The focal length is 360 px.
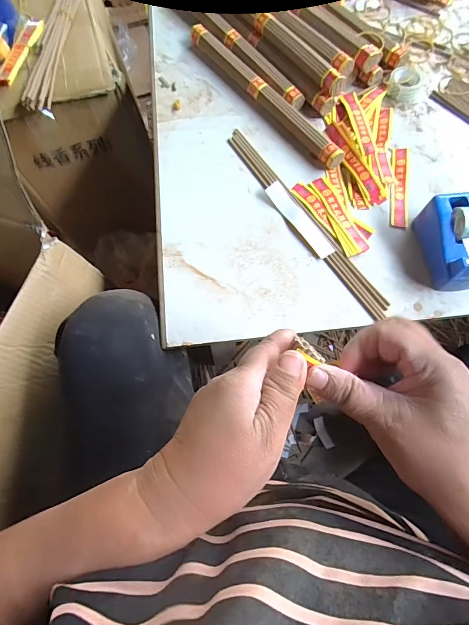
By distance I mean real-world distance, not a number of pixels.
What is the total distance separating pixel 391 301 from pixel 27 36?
0.731 meters

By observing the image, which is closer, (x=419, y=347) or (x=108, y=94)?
(x=419, y=347)

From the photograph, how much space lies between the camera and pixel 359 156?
1.526 ft

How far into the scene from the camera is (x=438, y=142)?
49.1 centimetres

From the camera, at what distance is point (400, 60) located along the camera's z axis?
520 millimetres

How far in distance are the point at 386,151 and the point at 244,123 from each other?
0.198 metres

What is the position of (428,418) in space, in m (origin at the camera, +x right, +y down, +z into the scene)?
(0.101, 0.055, 0.187)

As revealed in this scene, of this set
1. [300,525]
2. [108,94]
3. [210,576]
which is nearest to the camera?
[210,576]

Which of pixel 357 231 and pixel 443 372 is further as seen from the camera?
pixel 357 231

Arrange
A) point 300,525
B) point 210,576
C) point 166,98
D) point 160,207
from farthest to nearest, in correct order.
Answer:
point 166,98
point 160,207
point 300,525
point 210,576

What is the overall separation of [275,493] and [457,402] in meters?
0.144

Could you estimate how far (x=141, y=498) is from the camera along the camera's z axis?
18.5cm

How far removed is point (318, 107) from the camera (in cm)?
49.6

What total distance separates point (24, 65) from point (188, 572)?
29.63 inches

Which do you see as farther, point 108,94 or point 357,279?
point 108,94

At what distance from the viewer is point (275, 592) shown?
15.5cm

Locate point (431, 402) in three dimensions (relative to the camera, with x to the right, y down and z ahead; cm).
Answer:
(10.4, 4.7, 18.9)

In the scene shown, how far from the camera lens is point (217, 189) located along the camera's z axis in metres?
0.470

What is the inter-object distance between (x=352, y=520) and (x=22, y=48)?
2.648ft

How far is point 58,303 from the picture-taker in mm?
482

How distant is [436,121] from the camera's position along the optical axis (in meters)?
0.502

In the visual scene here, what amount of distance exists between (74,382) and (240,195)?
0.977 feet

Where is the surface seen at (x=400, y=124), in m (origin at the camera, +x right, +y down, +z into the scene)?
(0.229, -0.259, 0.495)
